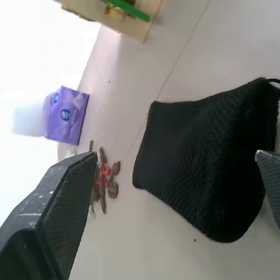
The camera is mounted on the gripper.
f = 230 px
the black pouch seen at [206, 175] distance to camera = 13 centimeters.
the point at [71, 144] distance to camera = 50 centimeters.
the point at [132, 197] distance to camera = 26 centimeters.
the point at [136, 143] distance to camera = 28 centimeters.
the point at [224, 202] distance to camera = 12 centimeters.
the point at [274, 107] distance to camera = 13 centimeters.
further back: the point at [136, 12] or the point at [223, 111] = The point at [136, 12].
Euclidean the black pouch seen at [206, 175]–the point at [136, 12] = 26 centimeters.
